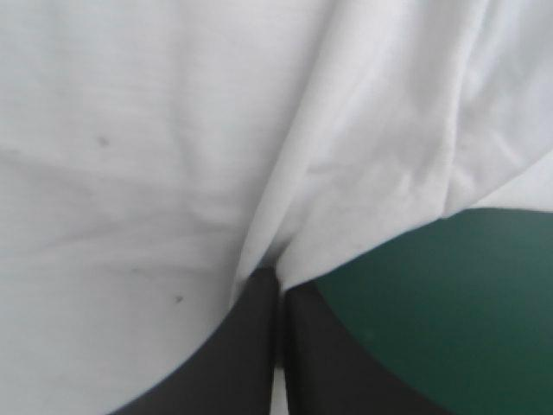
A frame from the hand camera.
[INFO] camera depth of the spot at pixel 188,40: 10.8 cm
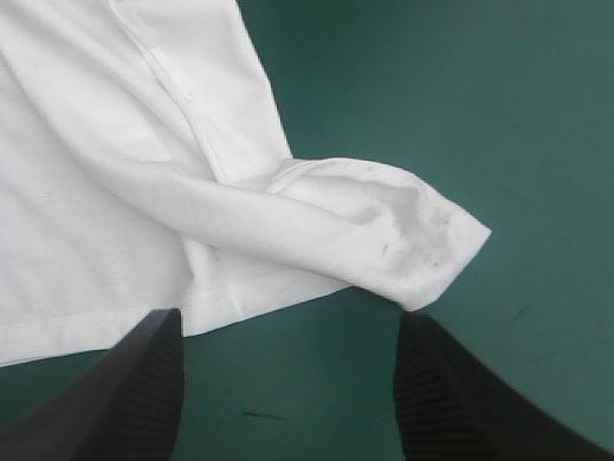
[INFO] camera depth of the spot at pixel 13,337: 32.2 cm
